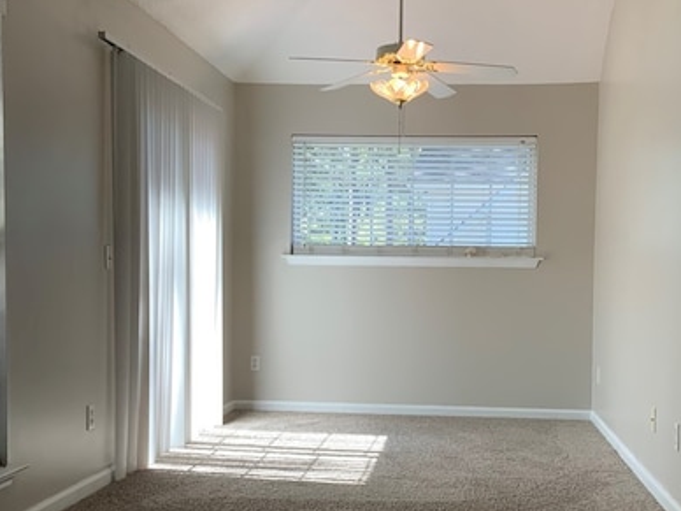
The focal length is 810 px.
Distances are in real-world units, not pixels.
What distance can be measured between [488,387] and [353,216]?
169cm

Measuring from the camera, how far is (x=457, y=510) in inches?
145

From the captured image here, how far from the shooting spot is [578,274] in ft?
19.8

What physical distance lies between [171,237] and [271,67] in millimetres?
2030

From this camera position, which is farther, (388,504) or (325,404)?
(325,404)

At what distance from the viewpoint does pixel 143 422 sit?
4.49 m

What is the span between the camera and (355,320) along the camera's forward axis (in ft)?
20.6

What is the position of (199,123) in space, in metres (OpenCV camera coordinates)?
(-0.91, -0.85, 5.38)

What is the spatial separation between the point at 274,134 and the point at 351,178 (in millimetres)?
691

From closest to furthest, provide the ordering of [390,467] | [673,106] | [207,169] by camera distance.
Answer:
1. [673,106]
2. [390,467]
3. [207,169]

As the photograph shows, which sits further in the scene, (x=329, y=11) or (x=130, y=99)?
(x=329, y=11)

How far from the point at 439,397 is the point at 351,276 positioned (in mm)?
1162

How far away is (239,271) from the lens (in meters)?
6.38

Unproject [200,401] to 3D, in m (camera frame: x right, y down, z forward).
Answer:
(-0.92, 0.97, 5.37)

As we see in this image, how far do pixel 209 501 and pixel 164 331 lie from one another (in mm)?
1209

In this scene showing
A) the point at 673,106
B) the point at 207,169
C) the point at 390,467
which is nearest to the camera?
the point at 673,106

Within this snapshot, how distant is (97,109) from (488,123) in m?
3.12

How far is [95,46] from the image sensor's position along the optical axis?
13.5 ft

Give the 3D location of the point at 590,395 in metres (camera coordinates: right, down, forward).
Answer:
(1.90, 1.07, 6.00)

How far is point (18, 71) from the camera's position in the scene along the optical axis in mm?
3438

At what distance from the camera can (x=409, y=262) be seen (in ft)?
20.3

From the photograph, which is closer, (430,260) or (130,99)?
(130,99)

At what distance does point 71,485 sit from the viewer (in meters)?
3.82
